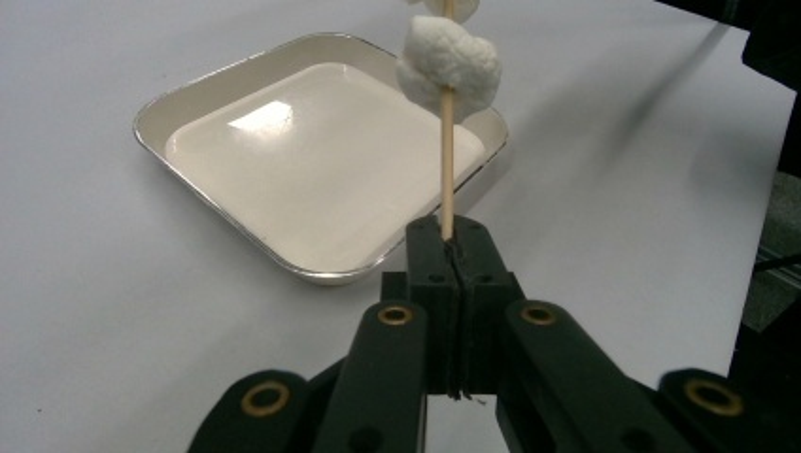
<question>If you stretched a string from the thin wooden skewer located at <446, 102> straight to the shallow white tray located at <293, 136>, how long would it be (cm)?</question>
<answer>12.5</answer>
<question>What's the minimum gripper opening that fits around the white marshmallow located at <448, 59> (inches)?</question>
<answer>1.2</answer>
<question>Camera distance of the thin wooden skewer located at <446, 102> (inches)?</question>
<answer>4.9</answer>
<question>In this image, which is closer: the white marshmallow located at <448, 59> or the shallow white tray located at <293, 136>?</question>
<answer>white marshmallow</answer>
